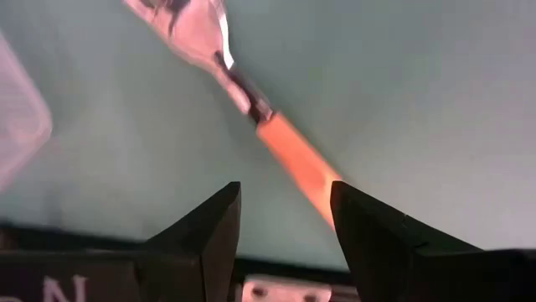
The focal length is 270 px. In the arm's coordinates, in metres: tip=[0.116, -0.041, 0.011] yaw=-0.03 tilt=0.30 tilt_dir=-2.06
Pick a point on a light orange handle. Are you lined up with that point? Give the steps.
Light orange handle: at (298, 164)
Spot straight below the gripper: (295, 165)
Offset right in the picture: about 0.001 m
Offset up in the picture: about 0.001 m
Picture right, in the arm's axes = (cos(yaw), sin(yaw)) = (cos(-0.03), sin(-0.03)) = (1.000, -0.030)
Picture up, in the arm's axes = (-sin(yaw), cos(yaw)) = (0.030, 1.000)
Move = offset right * picture right + offset up * picture up = 0.001 * (1.000, -0.030) + 0.001 * (0.030, 1.000) = (0.001, 0.001) m
Goal = tip + move = (0.116, -0.041) + (0.001, 0.001) = (0.117, -0.040) m
Distance to move = sqrt(0.001^2 + 0.001^2) = 0.001 m
Lined up (within 0.02 m)? 0.001 < 0.02, so yes
